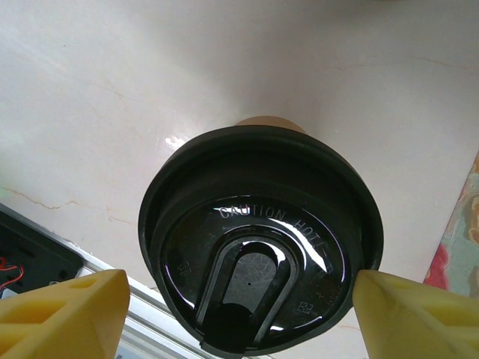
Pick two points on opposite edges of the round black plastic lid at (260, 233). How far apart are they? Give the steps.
Actual size ≈ 8.3 cm
Edges: (207, 132), (315, 337)
Size in the image = sqrt((315 - 207)^2 + (337 - 132)^2) = 232 px
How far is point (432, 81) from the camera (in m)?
0.158
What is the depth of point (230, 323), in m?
0.105
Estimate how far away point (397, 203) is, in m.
0.189
